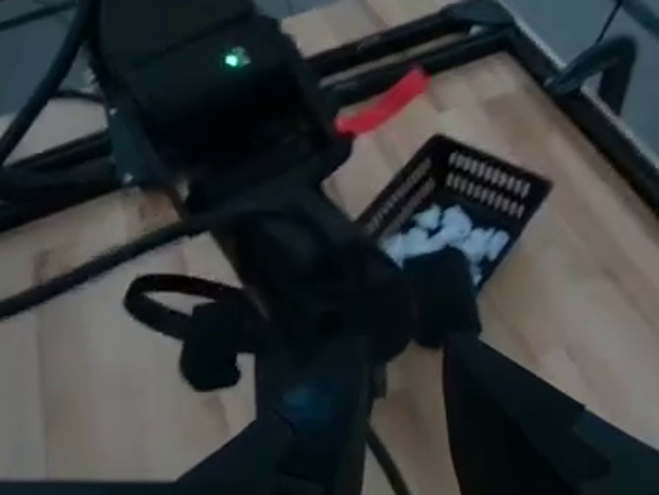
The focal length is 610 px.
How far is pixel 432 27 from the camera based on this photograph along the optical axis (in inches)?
26.32

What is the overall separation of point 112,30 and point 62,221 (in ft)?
1.319

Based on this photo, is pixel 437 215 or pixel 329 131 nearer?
pixel 329 131

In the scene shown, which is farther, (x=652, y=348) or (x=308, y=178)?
(x=652, y=348)

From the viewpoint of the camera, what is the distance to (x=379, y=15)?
71.9 cm

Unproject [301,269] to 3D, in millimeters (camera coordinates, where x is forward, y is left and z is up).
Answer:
(229, 10, -8)

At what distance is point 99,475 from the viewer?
0.445 metres

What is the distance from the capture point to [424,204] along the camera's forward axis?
525 millimetres

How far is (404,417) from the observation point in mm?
435

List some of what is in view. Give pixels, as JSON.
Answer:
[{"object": "white trinkets", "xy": [445, 236]}]

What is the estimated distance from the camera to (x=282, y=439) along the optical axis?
6.7 cm

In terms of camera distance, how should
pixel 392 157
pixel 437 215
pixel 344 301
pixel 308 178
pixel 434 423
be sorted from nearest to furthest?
pixel 344 301
pixel 308 178
pixel 434 423
pixel 437 215
pixel 392 157

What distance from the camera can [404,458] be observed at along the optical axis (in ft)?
1.371

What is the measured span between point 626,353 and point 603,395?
3.8 cm

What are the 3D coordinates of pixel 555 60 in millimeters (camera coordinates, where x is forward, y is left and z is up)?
(623, -234, 193)

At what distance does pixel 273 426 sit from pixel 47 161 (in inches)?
24.83

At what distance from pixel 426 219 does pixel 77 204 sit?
0.347 m

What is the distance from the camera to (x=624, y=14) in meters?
1.972
